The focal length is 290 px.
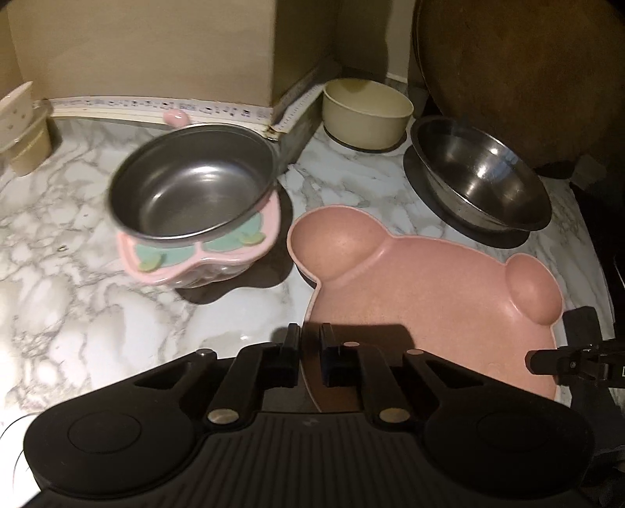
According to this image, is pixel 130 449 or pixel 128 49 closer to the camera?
pixel 130 449

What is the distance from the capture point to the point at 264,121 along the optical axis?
0.800ft

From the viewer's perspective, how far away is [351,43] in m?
0.349

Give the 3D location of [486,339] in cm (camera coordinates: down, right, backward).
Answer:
(5.8, 13.1, -18.5)

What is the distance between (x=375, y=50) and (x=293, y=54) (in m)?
0.206

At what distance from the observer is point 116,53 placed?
0.203m

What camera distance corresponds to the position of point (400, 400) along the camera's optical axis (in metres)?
0.066

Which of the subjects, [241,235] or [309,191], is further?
[309,191]

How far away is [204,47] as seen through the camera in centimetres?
19.3

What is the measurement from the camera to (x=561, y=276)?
268 millimetres

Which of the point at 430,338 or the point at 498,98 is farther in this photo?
the point at 498,98

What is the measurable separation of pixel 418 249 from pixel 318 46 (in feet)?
0.892

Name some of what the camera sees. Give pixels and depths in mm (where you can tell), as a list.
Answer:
- spotted white cup (20, 113)
- cream bowl (367, 113): 282 mm
- wider steel bowl (477, 176): 326 mm
- pink bear-shaped plate (422, 297): 194 mm
- big round wooden board (520, 67): 244 mm
- cardboard box (156, 51): 200 mm

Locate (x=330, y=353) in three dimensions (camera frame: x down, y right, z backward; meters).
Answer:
(0.034, 0.008, -0.105)

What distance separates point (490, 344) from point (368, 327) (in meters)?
0.102

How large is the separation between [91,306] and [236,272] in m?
0.139

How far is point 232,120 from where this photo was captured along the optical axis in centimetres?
24.7

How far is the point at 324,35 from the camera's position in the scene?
285 mm
